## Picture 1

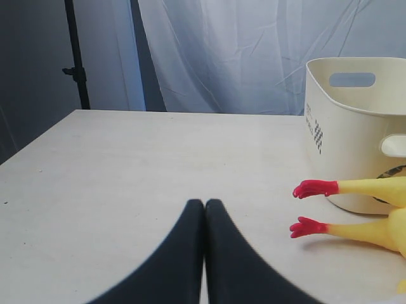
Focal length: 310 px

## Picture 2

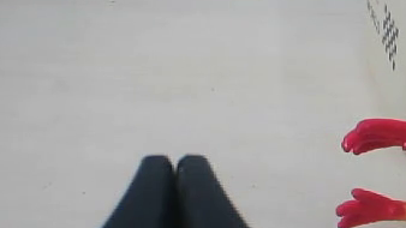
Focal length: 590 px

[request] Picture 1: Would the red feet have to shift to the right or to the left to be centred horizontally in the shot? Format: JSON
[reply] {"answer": "left"}
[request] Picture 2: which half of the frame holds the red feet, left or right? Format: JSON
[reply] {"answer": "right"}
